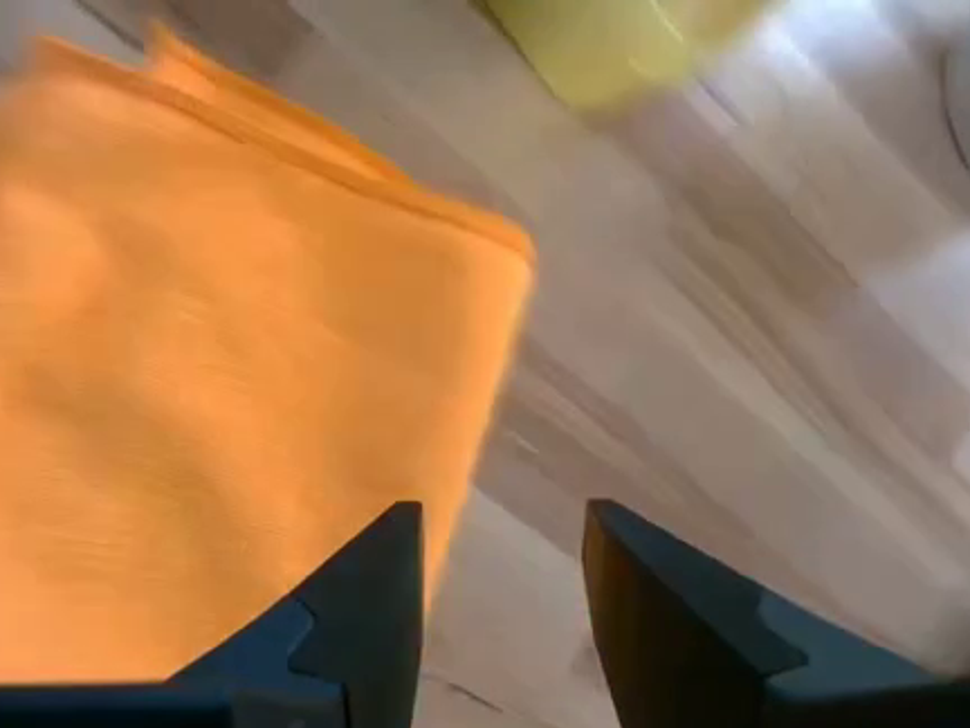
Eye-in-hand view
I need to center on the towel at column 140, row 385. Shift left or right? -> Left
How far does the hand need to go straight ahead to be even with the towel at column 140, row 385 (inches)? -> 3.7 in
